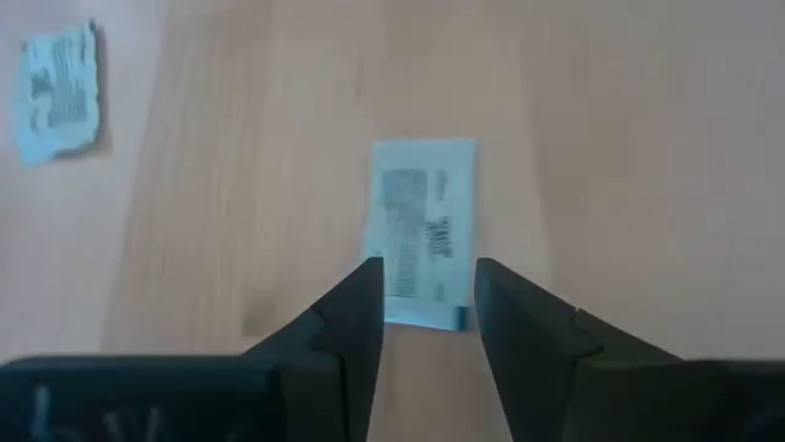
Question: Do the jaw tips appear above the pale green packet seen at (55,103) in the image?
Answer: No.

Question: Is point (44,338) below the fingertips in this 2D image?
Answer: Yes.

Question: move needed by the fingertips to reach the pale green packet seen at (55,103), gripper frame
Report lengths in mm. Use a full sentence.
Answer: In the tool frame, the pale green packet seen at (55,103) is offset from the fingertips by 145 millimeters to the left, 44 millimeters up and 67 millimeters forward.

